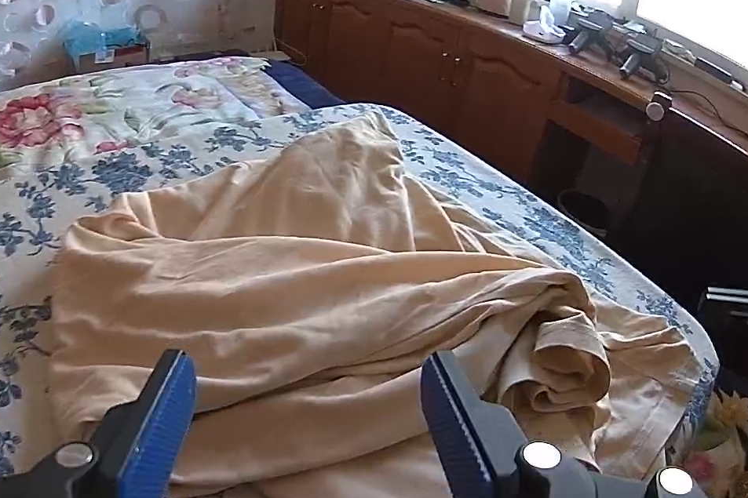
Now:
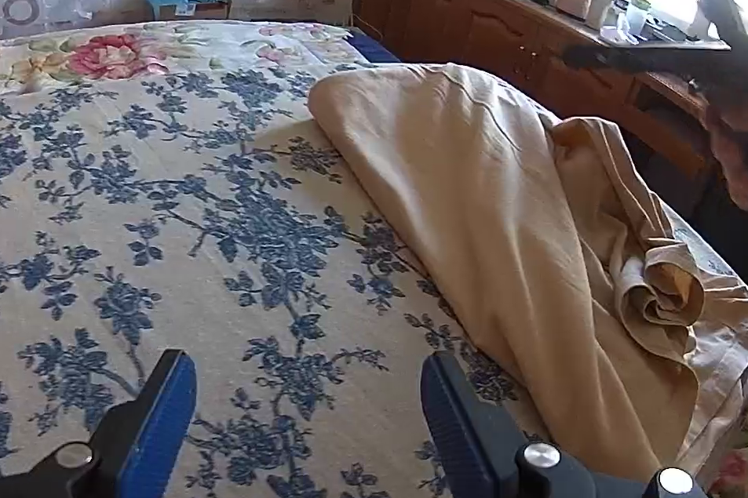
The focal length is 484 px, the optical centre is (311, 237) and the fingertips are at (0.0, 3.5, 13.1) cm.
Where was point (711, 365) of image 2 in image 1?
[629, 436]
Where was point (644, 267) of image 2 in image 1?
[532, 353]
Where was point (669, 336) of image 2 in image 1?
[571, 418]
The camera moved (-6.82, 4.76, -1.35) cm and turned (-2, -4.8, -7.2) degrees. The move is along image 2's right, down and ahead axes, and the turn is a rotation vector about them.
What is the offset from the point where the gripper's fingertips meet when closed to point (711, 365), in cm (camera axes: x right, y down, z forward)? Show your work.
Same point in image 1: (629, 436)
Lens distortion: too large to triangulate
Depth ≈ 21.7 cm
Right of the camera ≈ 25.1 cm
Down from the camera ≈ 8.1 cm
Offset = (right, down, depth) − fingertips = (25.1, 8.1, 21.7) − (0.0, 3.5, 13.1) = (25.1, 4.6, 8.6) cm
Between the fingers? no
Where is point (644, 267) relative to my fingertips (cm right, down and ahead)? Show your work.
Same point in image 1: (532, 353)
Lens distortion: too large to triangulate
Depth ≈ 23.5 cm
Right of the camera ≈ 19.6 cm
Down from the camera ≈ 1.8 cm
Offset = (right, down, depth) − fingertips = (19.6, 1.8, 23.5) − (0.0, 3.5, 13.1) = (19.6, -1.7, 10.4) cm
Between the fingers? no
